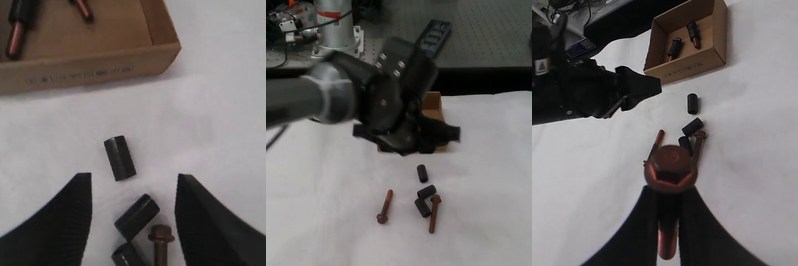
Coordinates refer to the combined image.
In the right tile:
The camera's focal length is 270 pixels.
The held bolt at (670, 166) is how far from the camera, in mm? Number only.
87
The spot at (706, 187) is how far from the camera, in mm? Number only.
408
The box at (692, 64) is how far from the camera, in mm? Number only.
494
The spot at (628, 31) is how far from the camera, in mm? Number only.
789
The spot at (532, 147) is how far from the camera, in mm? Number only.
771
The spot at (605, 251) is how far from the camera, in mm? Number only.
72
